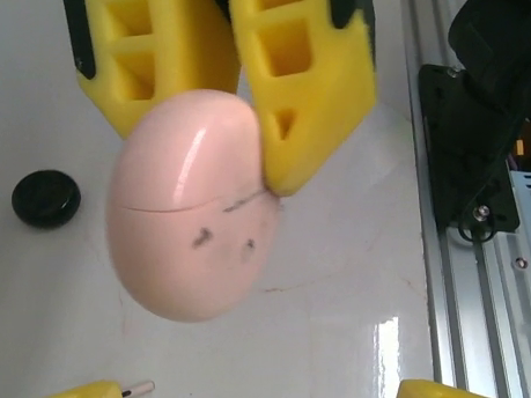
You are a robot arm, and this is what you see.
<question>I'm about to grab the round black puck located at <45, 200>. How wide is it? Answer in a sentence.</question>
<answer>I'd put it at 0.049 m.</answer>
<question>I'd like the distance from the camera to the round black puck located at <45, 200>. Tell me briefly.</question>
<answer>Maybe 0.339 m.</answer>
